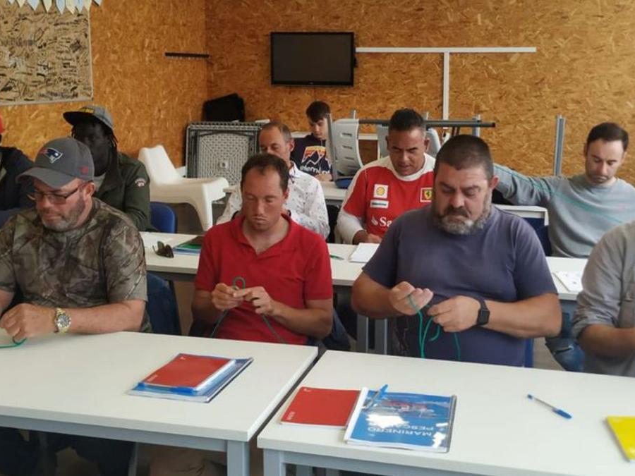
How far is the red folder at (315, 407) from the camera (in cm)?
175.1
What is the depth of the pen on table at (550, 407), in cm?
174.0
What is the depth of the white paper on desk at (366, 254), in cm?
332.8
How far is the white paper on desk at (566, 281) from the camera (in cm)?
292.2
